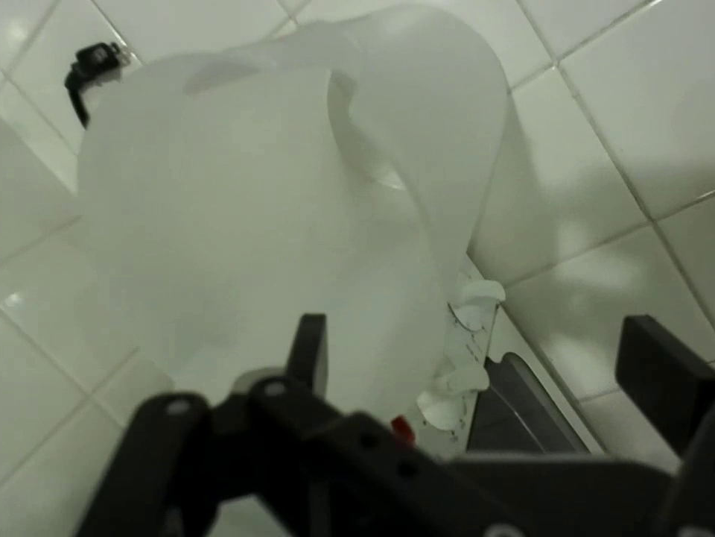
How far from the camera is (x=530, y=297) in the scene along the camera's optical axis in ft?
1.225

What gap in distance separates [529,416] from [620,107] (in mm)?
210

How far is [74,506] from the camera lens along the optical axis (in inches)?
15.02

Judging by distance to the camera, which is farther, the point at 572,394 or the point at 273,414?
the point at 572,394

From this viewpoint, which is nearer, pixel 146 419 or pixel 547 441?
pixel 146 419

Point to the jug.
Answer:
(230,201)

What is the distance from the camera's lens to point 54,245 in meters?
0.443

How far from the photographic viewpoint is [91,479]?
39.6 centimetres

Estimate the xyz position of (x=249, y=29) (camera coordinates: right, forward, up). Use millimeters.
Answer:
(-67, 344, 149)

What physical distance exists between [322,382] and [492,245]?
0.248 m

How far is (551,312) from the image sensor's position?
0.374 metres

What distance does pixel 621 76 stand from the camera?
0.288 metres

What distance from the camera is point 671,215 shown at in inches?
12.39

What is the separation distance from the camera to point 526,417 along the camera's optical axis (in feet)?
1.237

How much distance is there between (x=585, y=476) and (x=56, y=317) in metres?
0.423

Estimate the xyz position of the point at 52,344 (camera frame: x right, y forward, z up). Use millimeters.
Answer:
(-225, 411, -56)

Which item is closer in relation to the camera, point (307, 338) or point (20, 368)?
point (307, 338)

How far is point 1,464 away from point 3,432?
0.79 inches
